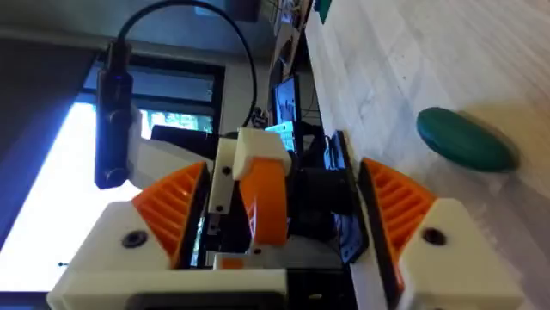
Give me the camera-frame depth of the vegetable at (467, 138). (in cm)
21.5 centimetres
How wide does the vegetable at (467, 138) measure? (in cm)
3.0 centimetres
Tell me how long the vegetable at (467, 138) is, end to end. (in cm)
8.1 centimetres
